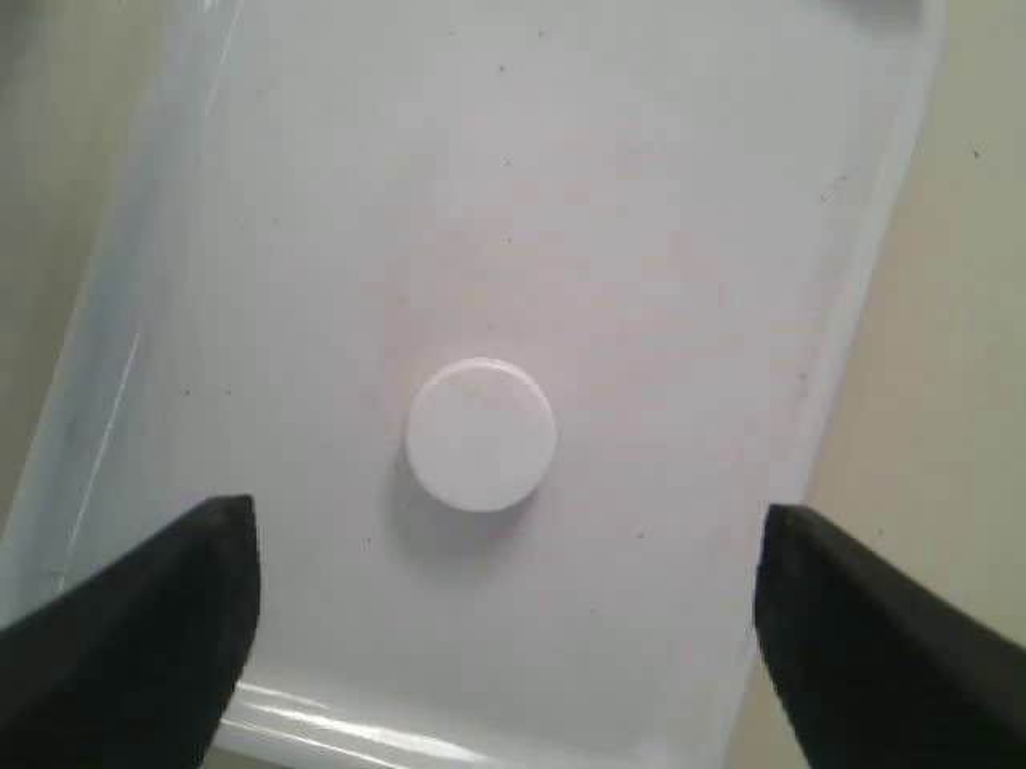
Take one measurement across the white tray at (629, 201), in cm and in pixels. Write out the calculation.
Real size: about 19.9 cm
Edge pixels: (108, 227), (815, 447)
Apparent size = sqrt((815 - 108)^2 + (447 - 227)^2) = 740 px
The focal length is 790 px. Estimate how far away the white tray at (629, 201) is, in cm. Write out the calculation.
Depth = focal length * real size / apparent size = 790 * 19.9 / 740 = 21.2 cm
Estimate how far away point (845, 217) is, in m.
0.221
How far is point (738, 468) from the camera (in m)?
0.219
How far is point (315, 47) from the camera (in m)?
0.211
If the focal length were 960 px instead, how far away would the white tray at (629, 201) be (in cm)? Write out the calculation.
Depth = focal length * real size / apparent size = 960 * 19.9 / 740 = 25.8 cm
